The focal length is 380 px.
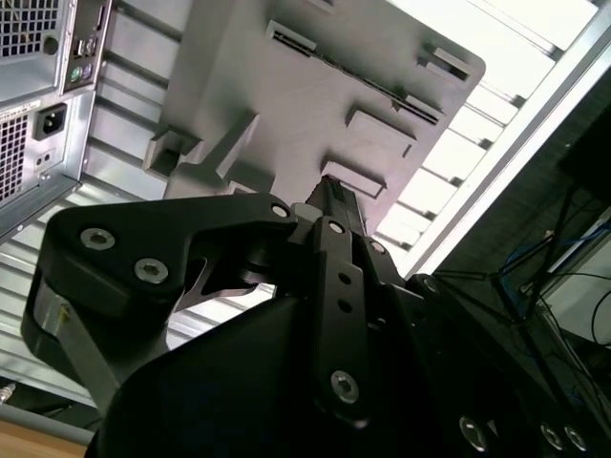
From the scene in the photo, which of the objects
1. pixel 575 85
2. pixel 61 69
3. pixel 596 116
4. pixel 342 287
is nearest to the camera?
pixel 342 287

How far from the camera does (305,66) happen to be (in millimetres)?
290

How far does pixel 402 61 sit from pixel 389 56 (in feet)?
0.035

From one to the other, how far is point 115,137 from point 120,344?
31.8 centimetres

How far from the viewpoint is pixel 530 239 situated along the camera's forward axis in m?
1.294

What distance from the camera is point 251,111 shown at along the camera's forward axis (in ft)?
1.022

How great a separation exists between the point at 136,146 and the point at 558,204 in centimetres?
131.6

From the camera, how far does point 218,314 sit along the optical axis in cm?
44.0

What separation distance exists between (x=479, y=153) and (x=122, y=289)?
322 millimetres

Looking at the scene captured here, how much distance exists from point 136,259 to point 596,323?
1.654 m

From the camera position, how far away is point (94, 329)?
70mm

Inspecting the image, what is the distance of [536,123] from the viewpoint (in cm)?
30.6

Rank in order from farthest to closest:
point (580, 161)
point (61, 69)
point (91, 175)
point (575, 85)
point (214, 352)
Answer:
point (580, 161) → point (91, 175) → point (575, 85) → point (61, 69) → point (214, 352)

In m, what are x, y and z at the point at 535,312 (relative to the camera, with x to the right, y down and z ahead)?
(0.695, 0.259, 1.128)

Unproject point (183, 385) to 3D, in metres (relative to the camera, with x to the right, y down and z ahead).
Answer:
(-0.019, 0.025, 0.058)

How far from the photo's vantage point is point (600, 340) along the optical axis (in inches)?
52.81

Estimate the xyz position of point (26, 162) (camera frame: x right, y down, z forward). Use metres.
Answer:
(-0.213, -0.049, 0.286)

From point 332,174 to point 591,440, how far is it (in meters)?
0.262

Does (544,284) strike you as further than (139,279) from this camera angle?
Yes

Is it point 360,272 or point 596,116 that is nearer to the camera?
point 360,272

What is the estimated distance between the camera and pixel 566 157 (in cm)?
114.3

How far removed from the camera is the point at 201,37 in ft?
0.938

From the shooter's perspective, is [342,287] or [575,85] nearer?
[342,287]
